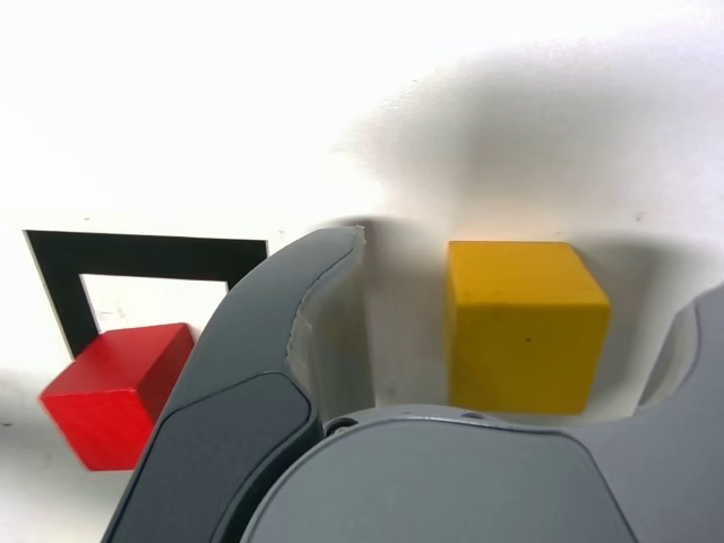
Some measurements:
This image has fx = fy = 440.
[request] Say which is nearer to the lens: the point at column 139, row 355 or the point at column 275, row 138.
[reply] the point at column 275, row 138
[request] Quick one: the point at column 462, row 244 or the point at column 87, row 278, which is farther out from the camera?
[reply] the point at column 87, row 278
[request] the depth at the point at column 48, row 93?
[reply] 14.4 centimeters
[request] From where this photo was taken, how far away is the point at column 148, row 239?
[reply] 16.6 centimeters
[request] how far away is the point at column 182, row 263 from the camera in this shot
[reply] 16.9 centimeters
